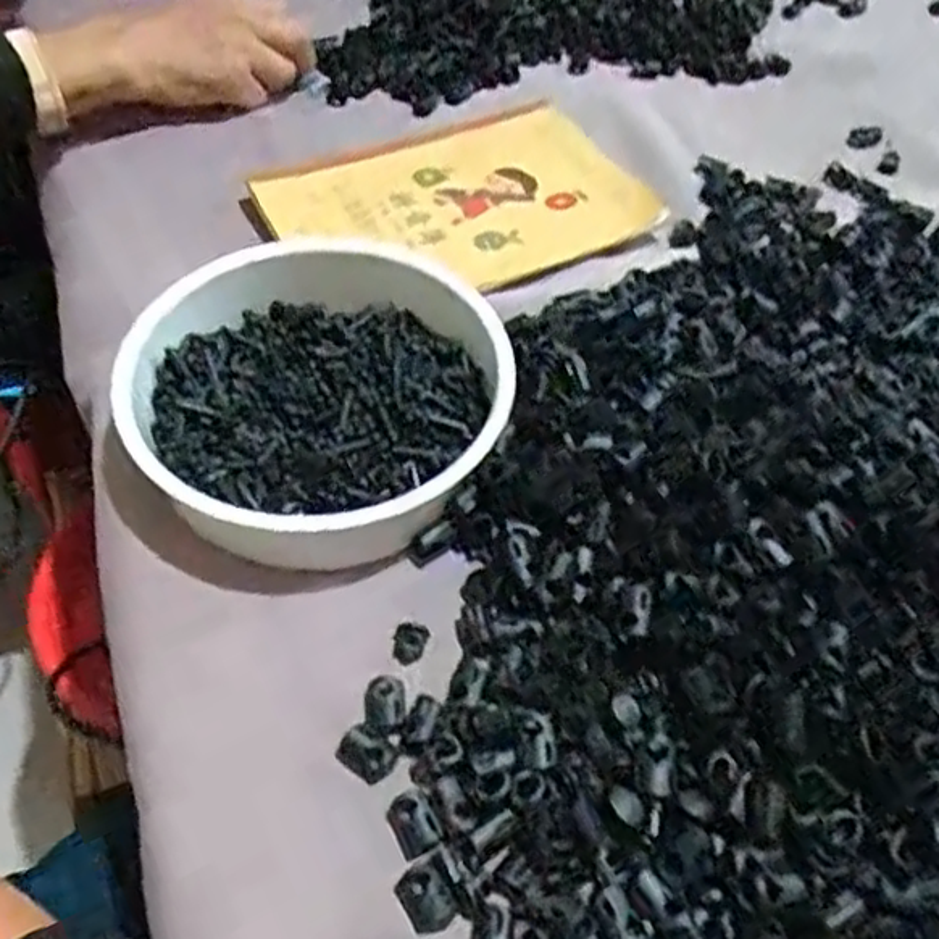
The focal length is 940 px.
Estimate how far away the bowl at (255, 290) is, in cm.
41.3
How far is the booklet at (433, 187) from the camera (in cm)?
55.3
